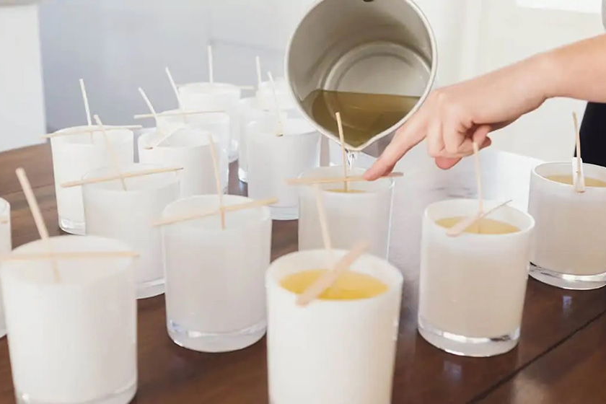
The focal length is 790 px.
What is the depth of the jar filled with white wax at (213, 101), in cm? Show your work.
Edges: (230, 83), (230, 160)
True size ≈ 13.3 cm
Size in pixels = 160 - 83 = 77 px
Depth = focal length * true size / size in pixels = 790 * 13.3 / 77 = 136.5 cm
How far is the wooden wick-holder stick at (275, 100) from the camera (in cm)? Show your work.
Edges: (271, 73), (279, 137)
True size ≈ 9.2 cm
Size in pixels = sqrt((279 - 271)^2 + (137 - 73)^2) = 64 px
Depth = focal length * true size / size in pixels = 790 * 9.2 / 64 = 113.6 cm
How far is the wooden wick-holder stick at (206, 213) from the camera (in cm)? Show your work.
Edges: (153, 225), (277, 201)
True size ≈ 11.8 cm
Size in pixels = sqrt((277 - 153)^2 + (225 - 201)^2) = 126 px
Depth = focal length * true size / size in pixels = 790 * 11.8 / 126 = 74.0 cm
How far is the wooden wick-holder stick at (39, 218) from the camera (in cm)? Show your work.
Edges: (18, 167), (60, 278)
True size ≈ 9.2 cm
Size in pixels = sqrt((60 - 18)^2 + (278 - 167)^2) = 119 px
Depth = focal length * true size / size in pixels = 790 * 9.2 / 119 = 61.1 cm
